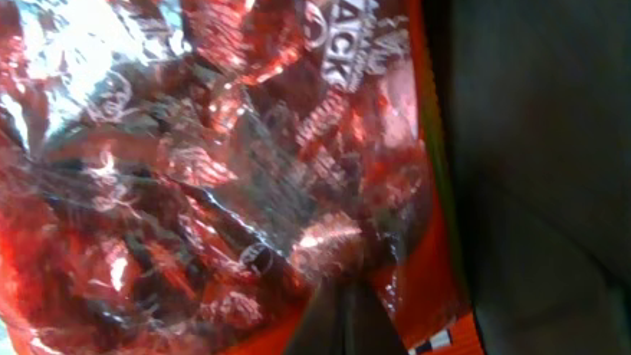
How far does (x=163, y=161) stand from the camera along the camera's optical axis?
0.089m

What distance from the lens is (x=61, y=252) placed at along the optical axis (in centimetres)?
9.3

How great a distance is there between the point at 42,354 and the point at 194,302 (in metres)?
0.031

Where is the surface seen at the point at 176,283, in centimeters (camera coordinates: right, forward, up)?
(-2.7, 9.5, -2.1)

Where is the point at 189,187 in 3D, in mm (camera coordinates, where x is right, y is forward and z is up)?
(-24, 90, -2)

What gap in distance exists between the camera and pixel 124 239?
93mm

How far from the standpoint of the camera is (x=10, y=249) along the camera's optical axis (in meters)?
0.091

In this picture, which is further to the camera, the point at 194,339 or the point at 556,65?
the point at 194,339

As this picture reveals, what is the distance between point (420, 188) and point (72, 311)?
2.87 inches

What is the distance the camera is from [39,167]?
0.291 feet

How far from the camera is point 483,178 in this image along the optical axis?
8.9 centimetres

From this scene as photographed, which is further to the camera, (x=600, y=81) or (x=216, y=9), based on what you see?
(x=216, y=9)

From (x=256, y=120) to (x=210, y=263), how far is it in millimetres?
30

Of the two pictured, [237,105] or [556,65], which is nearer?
[556,65]

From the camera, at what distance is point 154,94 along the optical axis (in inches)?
3.40

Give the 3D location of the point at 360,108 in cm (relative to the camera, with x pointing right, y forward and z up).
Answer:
(0.9, 8.9, 1.3)

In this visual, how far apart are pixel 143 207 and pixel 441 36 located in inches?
2.63

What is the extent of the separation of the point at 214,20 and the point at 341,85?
0.026 meters

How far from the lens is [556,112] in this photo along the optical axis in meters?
0.064

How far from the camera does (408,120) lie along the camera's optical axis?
0.300 ft
